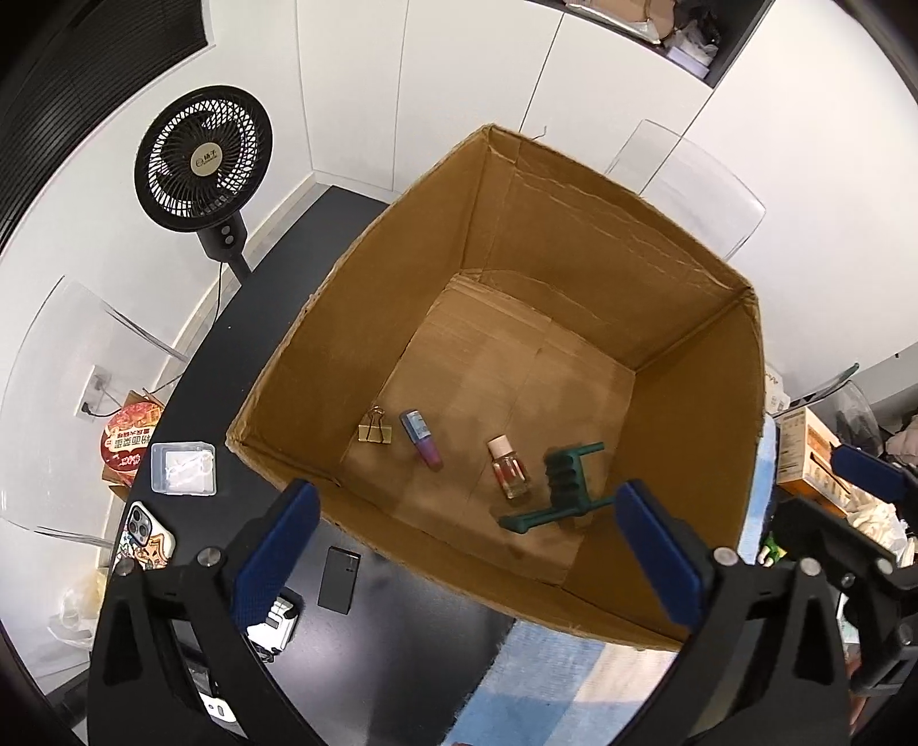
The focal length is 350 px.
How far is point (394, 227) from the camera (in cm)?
20.0
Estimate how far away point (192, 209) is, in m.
0.359
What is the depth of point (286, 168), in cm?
114.2
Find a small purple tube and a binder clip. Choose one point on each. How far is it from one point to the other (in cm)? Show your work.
Small purple tube: at (412, 423), depth ~ 33.3 cm
Binder clip: at (374, 431), depth ~ 34.0 cm
Difference across the image ~ 4.1 cm
Depth difference = 34.0 - 33.3 = 0.7 cm
Distance = sqrt(difference across the image**2 + depth difference**2) = sqrt(4.1**2 + 0.7**2) = 4.2 cm
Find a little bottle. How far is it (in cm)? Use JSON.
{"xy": [511, 475], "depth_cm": 33.4}
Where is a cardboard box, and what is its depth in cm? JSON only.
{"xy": [521, 299], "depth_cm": 41.6}
